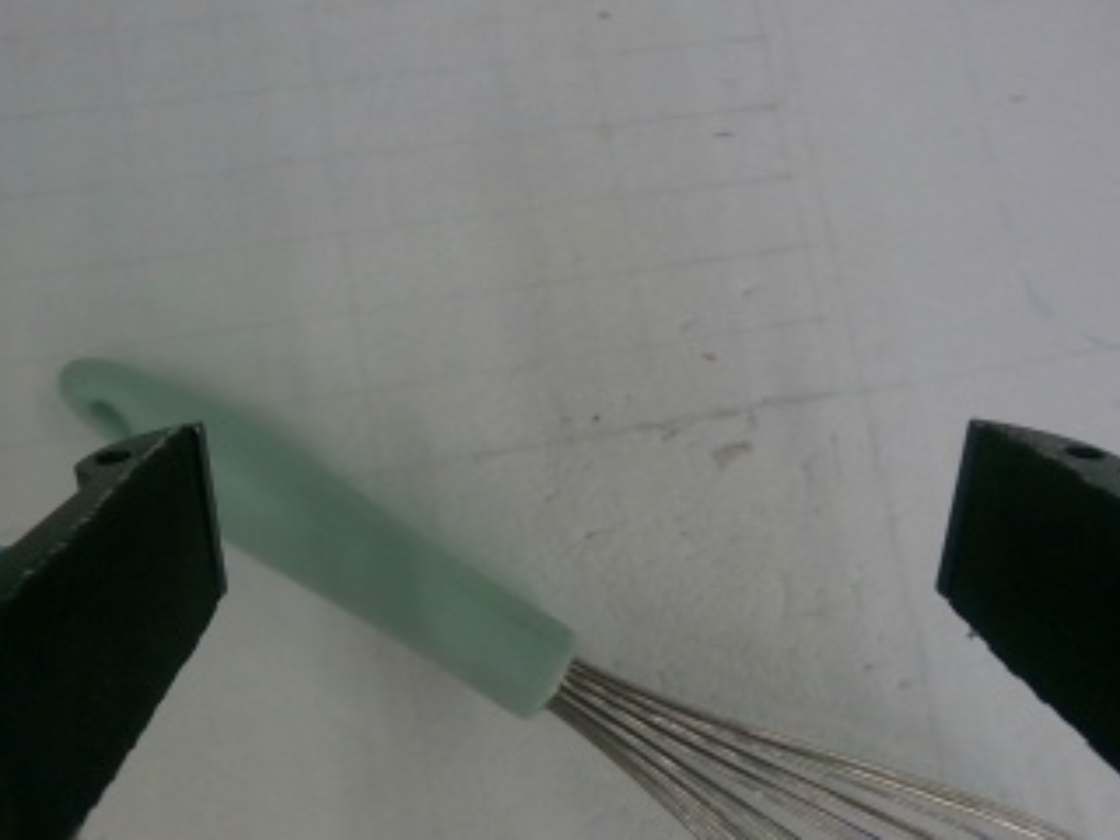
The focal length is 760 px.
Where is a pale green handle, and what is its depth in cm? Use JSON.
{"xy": [299, 519], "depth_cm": 17.4}
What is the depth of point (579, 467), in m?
0.187
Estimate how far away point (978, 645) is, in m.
0.195
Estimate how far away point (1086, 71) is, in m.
0.211
